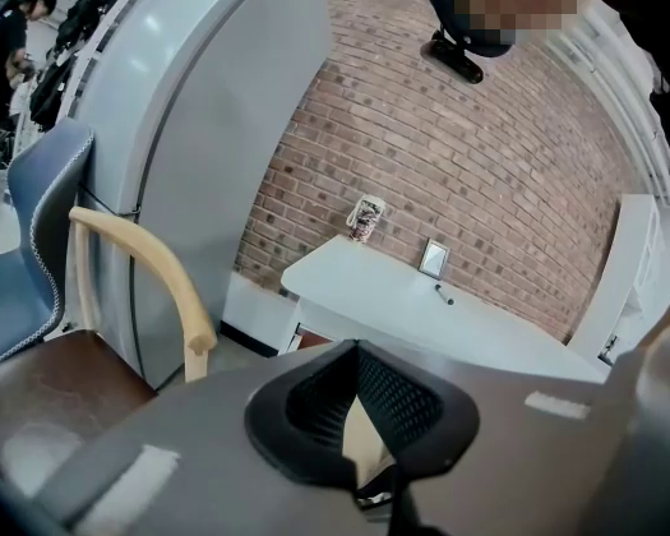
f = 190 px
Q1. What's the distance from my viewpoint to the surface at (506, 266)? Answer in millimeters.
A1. 741 millimeters

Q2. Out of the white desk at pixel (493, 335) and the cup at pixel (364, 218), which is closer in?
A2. The white desk

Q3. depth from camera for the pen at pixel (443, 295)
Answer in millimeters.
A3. 487 millimeters

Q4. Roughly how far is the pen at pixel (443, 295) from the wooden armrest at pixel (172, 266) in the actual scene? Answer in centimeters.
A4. 58.3 centimeters

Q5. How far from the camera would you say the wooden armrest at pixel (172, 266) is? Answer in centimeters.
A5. 21.8 centimeters

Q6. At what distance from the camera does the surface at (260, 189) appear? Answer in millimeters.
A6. 787 millimeters

